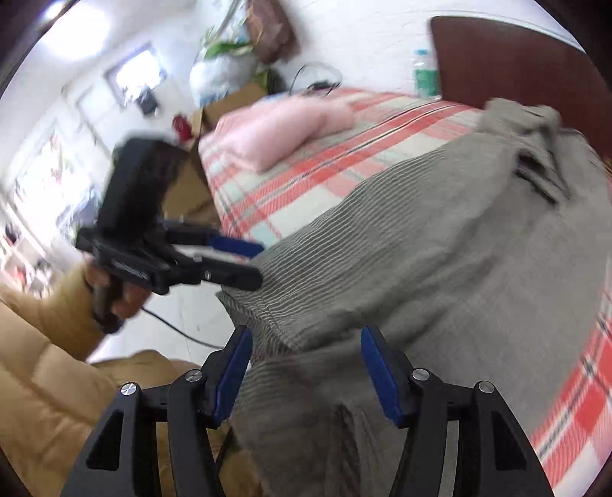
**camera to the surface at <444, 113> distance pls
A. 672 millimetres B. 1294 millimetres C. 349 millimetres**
C

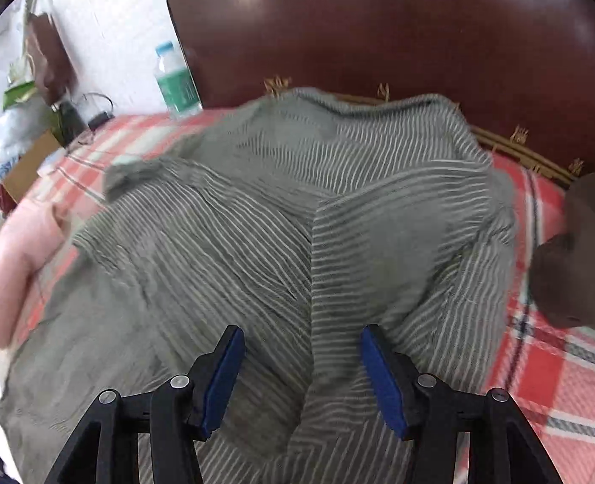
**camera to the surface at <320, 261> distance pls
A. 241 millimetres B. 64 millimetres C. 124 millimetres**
C

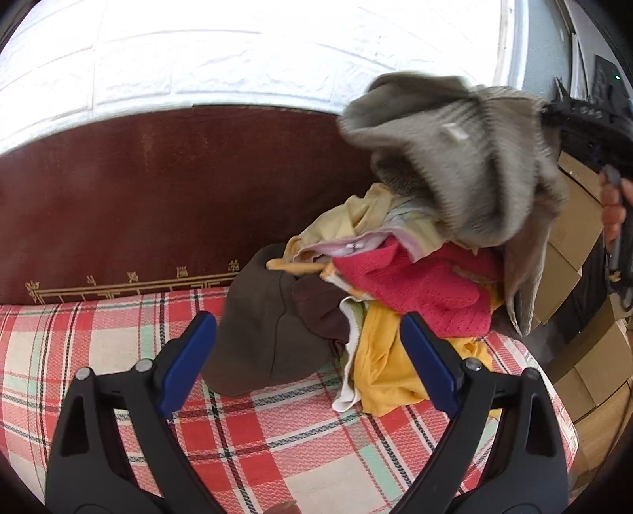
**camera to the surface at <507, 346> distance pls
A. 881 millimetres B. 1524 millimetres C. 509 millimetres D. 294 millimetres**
D

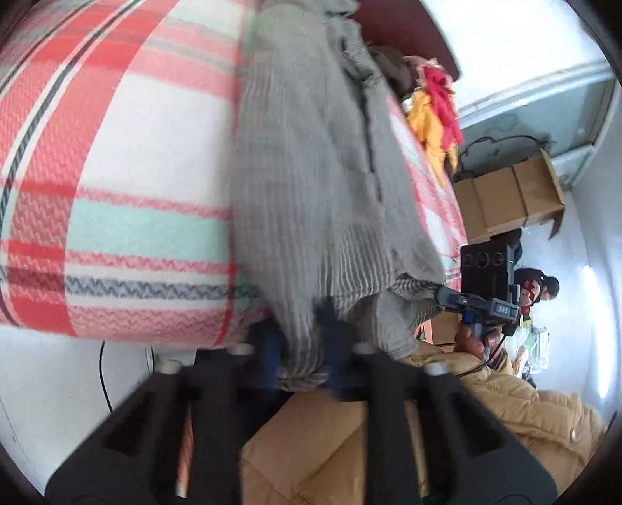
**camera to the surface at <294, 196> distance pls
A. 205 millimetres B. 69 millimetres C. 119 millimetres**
C

